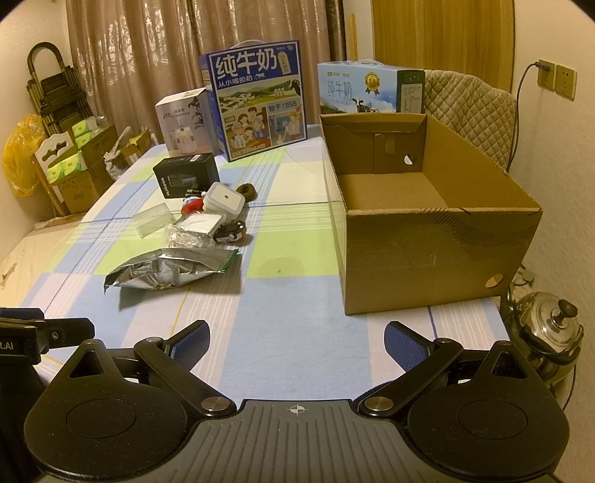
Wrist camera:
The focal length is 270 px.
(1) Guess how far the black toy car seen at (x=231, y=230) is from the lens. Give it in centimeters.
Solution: Approximately 39.9 centimeters.
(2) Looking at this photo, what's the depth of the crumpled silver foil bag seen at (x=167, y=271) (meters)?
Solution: Approximately 0.326 meters.
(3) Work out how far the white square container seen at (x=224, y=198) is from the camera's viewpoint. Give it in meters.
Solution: Approximately 0.442 meters.
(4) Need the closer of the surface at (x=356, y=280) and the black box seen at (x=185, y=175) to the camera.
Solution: The surface at (x=356, y=280).
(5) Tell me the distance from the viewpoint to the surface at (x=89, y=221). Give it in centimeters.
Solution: Approximately 53.4 centimeters.
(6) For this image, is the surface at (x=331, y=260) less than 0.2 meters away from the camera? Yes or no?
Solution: No.
